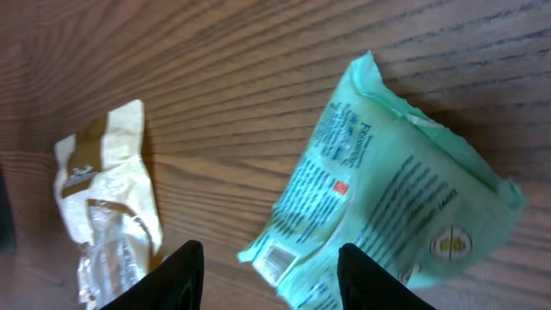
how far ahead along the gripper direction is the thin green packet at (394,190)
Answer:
1.3 cm
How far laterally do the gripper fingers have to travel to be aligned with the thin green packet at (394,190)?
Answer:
right: 4.3 cm
